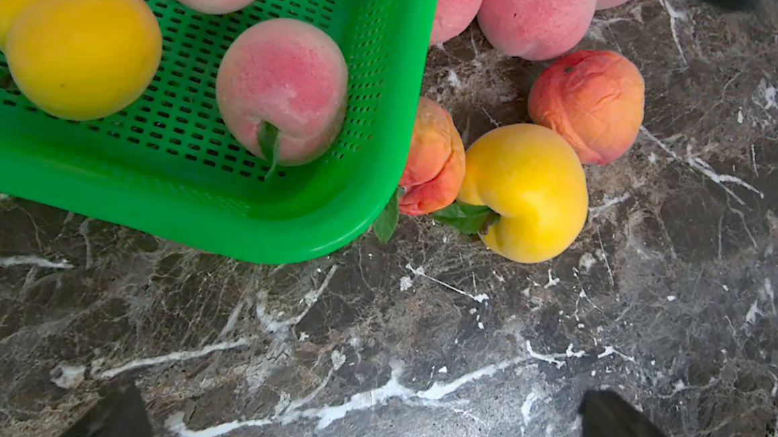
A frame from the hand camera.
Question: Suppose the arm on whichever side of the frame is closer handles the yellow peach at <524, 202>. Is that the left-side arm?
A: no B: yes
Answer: A

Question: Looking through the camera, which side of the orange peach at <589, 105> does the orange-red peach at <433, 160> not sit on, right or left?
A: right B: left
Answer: A

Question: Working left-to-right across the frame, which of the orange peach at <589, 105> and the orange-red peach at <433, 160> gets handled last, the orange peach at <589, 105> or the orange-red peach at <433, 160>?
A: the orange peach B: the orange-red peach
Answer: A

